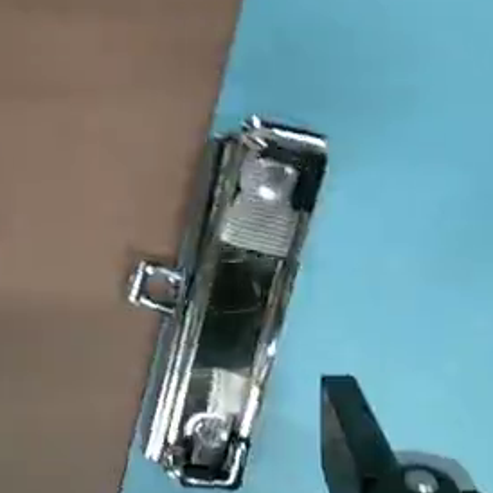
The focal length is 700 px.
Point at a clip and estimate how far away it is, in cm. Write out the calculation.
Position in the image: (240, 306)
Endpoints: (163, 467), (256, 118)
Apparent span = sqrt((256 - 163)**2 + (467 - 118)**2) = 361 px
True span ~ 9.5 cm
Distance = focal length * true span / apparent span = 700 * 9.5 / 361 = 18.4 cm
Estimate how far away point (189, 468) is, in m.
0.18
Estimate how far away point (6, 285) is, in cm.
18.0
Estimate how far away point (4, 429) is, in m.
0.19
